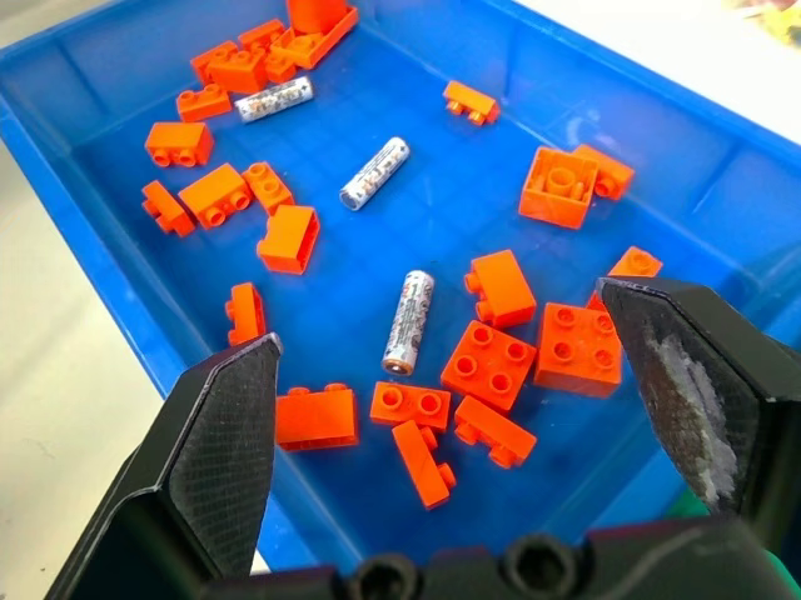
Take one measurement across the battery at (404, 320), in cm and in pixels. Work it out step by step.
True size ≈ 1.3 cm
Edge pixels: (393, 317), (423, 325)
Apparent size = √((423 - 393)² + (325 - 317)²) = 31 px
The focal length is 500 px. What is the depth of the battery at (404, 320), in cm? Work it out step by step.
Distance = focal length · true size / apparent size = 500 · 1.3 / 31 = 21.0 cm
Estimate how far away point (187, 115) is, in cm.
28.4
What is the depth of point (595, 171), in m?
0.228
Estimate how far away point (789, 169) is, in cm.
18.5
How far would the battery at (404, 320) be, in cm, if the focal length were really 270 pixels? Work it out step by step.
Distance = focal length · true size / apparent size = 270 · 1.3 / 31 = 11.3 cm
